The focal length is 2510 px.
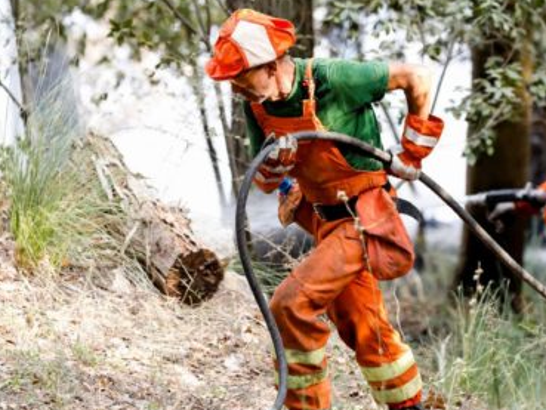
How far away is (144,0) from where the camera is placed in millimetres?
16598

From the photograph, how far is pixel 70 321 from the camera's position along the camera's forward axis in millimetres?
12428

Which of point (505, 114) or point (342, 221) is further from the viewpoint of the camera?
point (505, 114)

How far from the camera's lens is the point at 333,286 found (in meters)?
9.75

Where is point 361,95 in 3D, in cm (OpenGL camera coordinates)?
(35, 43, -976)

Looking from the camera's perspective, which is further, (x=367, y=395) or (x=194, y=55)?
(x=194, y=55)

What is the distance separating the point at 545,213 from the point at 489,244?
2.57 m

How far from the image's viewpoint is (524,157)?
60.5ft

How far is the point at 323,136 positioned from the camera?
9.21m

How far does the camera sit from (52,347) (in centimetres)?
1175

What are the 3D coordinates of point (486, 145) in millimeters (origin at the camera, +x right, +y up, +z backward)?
(1402, 390, -16465)

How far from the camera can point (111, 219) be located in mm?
13820

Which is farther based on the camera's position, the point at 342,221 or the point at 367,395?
the point at 367,395

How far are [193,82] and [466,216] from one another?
475 cm

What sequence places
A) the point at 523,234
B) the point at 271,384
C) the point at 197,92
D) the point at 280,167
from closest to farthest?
the point at 280,167
the point at 271,384
the point at 197,92
the point at 523,234

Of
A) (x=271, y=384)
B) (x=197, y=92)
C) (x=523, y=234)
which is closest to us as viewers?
(x=271, y=384)

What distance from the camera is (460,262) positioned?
19.3 meters

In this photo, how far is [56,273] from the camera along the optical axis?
13138 mm

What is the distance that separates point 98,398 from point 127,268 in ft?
10.0

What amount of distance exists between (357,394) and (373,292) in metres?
2.28

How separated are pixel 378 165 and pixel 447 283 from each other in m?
10.4

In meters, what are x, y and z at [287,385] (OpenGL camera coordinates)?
(0.06, -0.73, -10.14)

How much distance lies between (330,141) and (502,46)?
823cm
